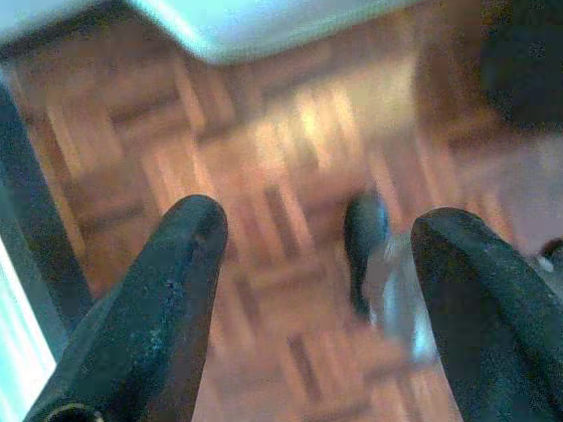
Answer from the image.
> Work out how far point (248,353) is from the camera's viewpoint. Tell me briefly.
The z-distance from the camera to point (248,353) is 71.1 centimeters.
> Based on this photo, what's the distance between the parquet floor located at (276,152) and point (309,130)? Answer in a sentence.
The distance from the parquet floor located at (276,152) to point (309,130) is 6.3 centimeters.
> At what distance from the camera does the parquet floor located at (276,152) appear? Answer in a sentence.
Seen from the camera, the parquet floor located at (276,152) lies at a depth of 66.5 centimeters.
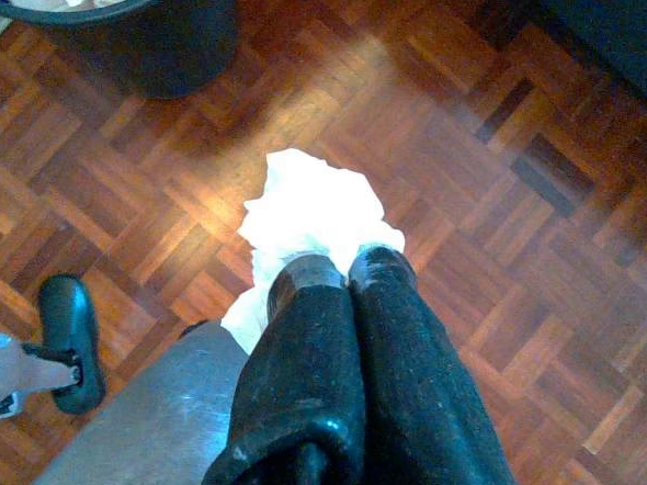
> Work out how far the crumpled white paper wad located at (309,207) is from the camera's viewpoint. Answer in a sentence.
The z-distance from the camera to the crumpled white paper wad located at (309,207) is 10.0 centimeters.
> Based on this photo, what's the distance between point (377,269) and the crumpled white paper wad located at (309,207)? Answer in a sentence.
The distance from point (377,269) to the crumpled white paper wad located at (309,207) is 2.6 centimeters.
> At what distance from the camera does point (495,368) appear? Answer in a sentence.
Seen from the camera, point (495,368) lies at a depth of 69.3 centimeters.
